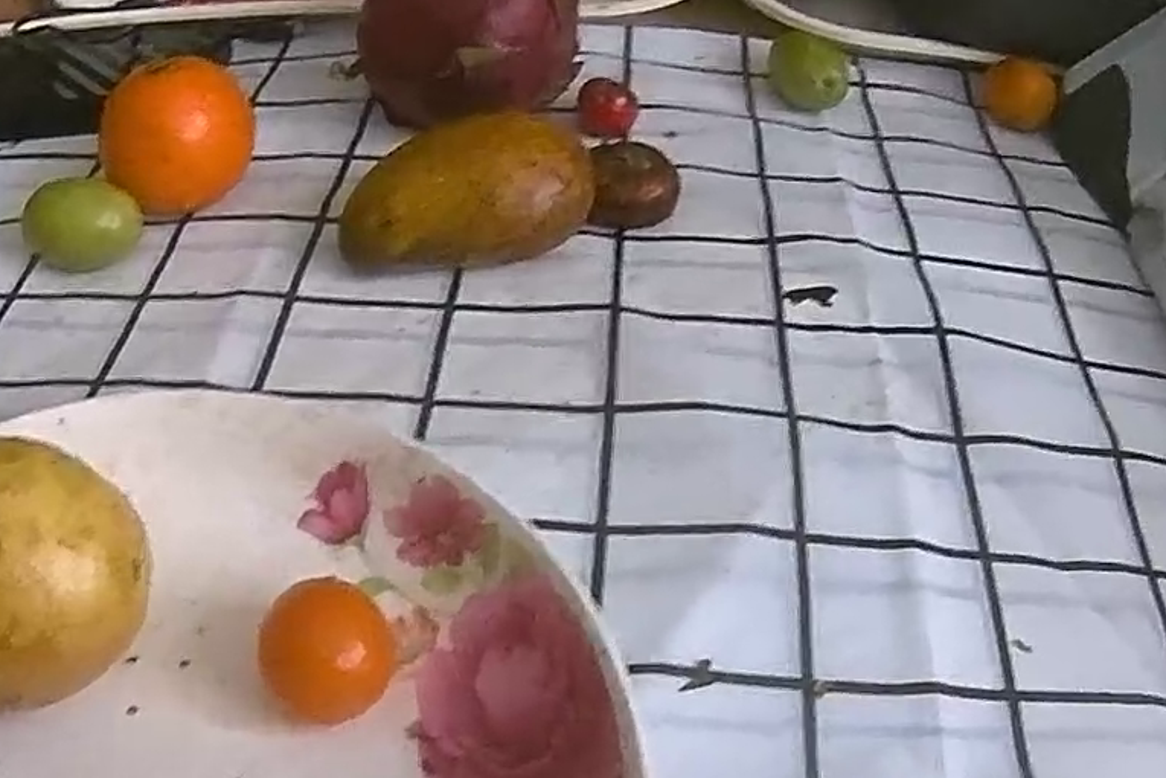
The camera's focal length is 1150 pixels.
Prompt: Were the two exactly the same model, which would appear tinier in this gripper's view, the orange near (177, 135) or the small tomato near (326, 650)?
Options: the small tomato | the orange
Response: the orange

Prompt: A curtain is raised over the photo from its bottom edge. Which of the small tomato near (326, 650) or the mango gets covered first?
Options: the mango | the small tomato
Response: the small tomato

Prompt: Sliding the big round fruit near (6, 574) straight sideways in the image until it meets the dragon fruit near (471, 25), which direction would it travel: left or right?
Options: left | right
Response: right

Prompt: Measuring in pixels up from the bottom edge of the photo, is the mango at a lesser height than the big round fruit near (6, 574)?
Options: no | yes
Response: no

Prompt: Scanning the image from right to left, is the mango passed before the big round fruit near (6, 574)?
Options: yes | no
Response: yes

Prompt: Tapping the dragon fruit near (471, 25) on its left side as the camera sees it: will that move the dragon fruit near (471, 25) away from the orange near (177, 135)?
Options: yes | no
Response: yes

